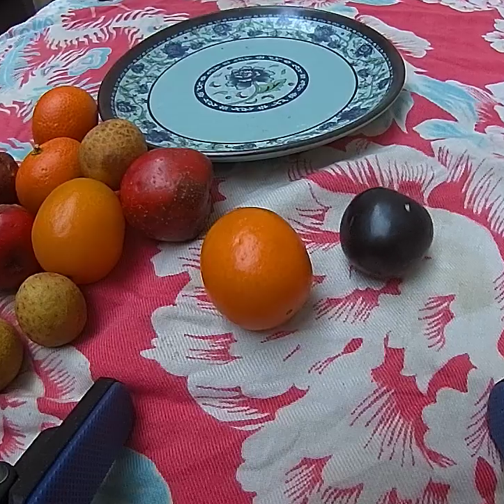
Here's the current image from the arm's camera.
> Should I tell a person facing the camera to turn to their left from the red fruit seen at (167,194) to find the oval orange fruit seen at (79,231)?
no
> A person stands across from the camera looking straight at it. To that person, is the red fruit seen at (167,194) on the left or right side of the dark plum?
right
> If a person looks straight into the lens, is the single orange seen at (256,269) on their left side relative to the dark plum?
no
> Approaching the tan fruit seen at (111,152) to sweep it over to the single orange seen at (256,269): come at it from the right or left, in camera terms?
left
> Which side of the image centre is crowded by the oval orange fruit seen at (79,231), left or right?
left
